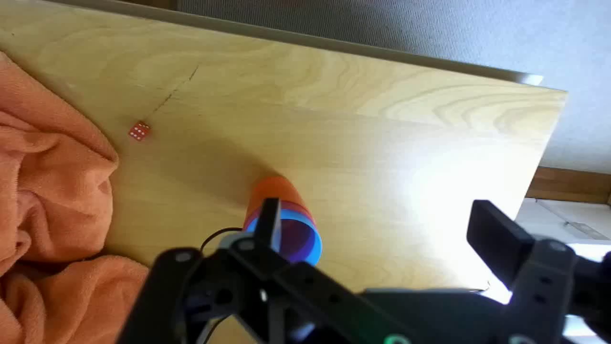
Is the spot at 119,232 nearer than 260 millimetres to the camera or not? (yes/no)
No.

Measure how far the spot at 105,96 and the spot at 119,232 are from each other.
Around 168 millimetres.

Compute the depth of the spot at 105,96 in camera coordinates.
Around 370 millimetres.

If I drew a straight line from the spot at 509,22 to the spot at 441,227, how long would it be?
Around 1033 millimetres.

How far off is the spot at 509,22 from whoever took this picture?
Around 1196 millimetres.

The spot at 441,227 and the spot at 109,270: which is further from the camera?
The spot at 441,227.

